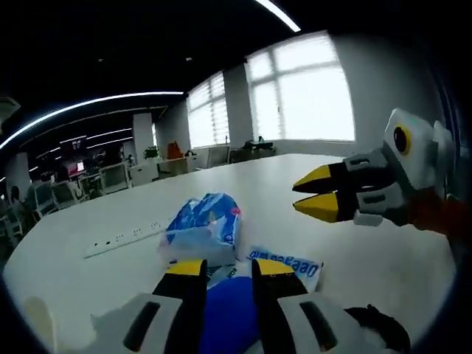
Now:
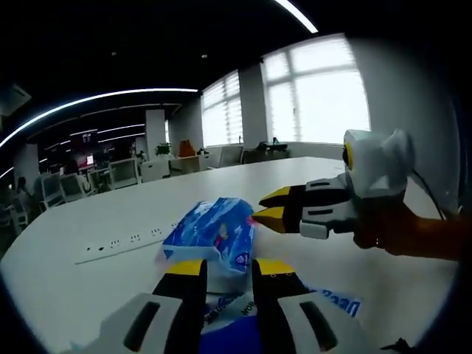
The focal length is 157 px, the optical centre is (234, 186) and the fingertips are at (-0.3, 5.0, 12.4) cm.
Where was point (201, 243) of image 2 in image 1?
[197, 225]
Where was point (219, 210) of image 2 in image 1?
[207, 202]
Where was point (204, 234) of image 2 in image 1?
[199, 219]
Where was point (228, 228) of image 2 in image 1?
[216, 216]
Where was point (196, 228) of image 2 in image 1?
[192, 215]
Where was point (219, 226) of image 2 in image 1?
[208, 215]
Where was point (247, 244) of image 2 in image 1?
[233, 228]
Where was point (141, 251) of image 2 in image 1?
[144, 242]
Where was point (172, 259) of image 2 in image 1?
[174, 244]
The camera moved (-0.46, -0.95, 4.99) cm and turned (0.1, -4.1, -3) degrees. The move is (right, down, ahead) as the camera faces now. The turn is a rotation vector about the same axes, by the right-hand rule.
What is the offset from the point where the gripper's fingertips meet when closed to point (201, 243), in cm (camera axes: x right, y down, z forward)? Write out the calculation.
Same point in image 1: (197, 225)
Lens distortion: too large to triangulate
Depth: about 15.0 cm
Right of the camera: about -3.3 cm
Down from the camera: about 5.8 cm
Offset = (right, down, depth) - fingertips = (-3.3, 5.8, 15.0) - (-0.3, 5.0, 12.4) = (-3.0, 0.8, 2.6) cm
Between the fingers? no
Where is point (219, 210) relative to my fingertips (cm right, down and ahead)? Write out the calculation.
Same point in image 1: (207, 202)
Lens distortion: small
Corrected for the turn = (207, 202) rotated by (-0.1, 4.1, 3) degrees = (218, 201)
Shift in y = 201 - 210 = -9 px, too small to triangulate
Depth: about 20.4 cm
Right of the camera = (x - centre x) * depth / focal length = (219 - 234) * 20.4 / 157 = -1.9 cm
Down from the camera = (y - centre y) * depth / focal length = (210 - 186) * 20.4 / 157 = 3.1 cm
Offset = (right, down, depth) - fingertips = (-1.9, 3.1, 20.4) - (-0.3, 5.0, 12.4) = (-1.6, -1.9, 8.0) cm
Between the fingers? no
